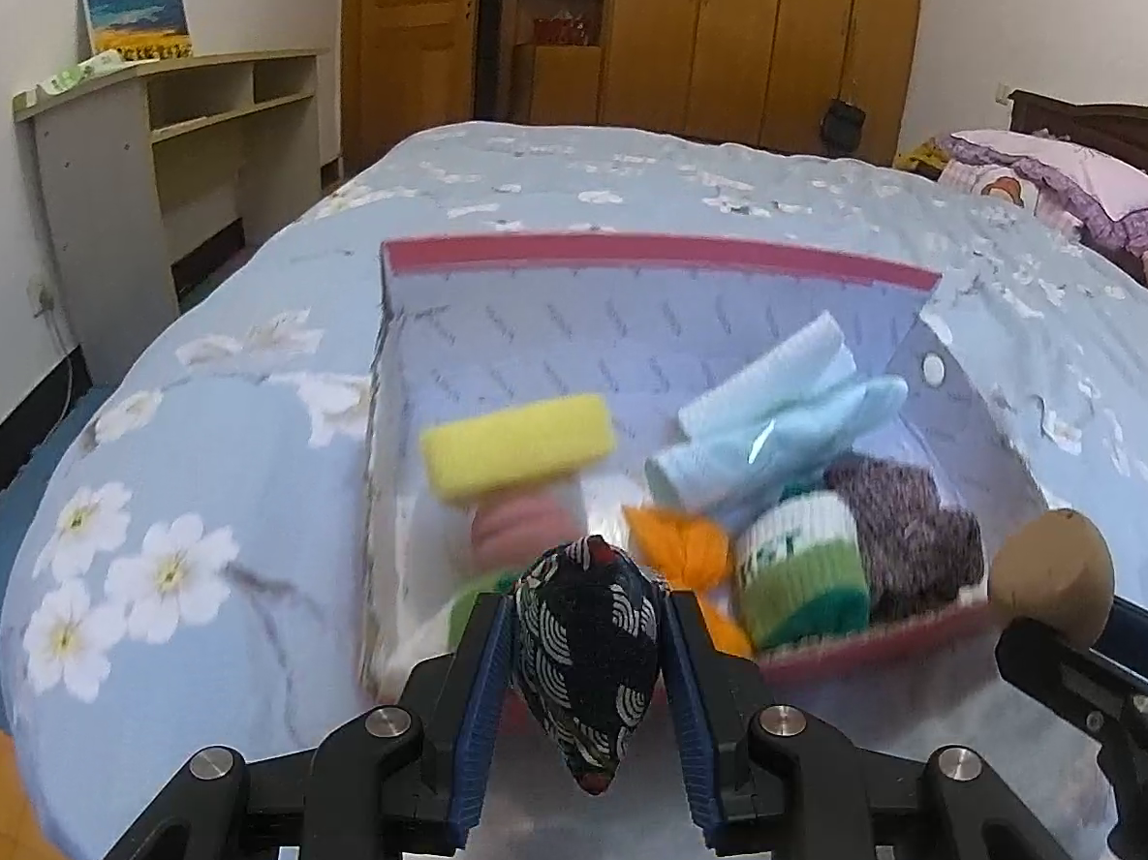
Width-wise, the sponge near 553,437 comes in at 1.0 in.
In the real world, the longest dimension of the sponge near 553,437 is about 2.7 in.
The depth at the sponge near 553,437 is 8.4 in.
